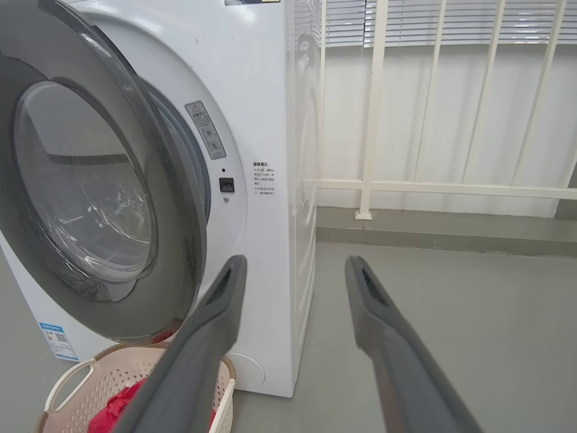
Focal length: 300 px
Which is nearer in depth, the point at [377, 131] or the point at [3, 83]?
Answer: That would be the point at [3, 83].
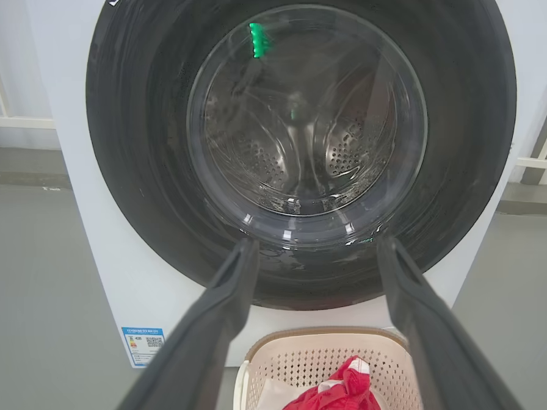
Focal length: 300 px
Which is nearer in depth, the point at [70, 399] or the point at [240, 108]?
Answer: That would be the point at [240, 108].
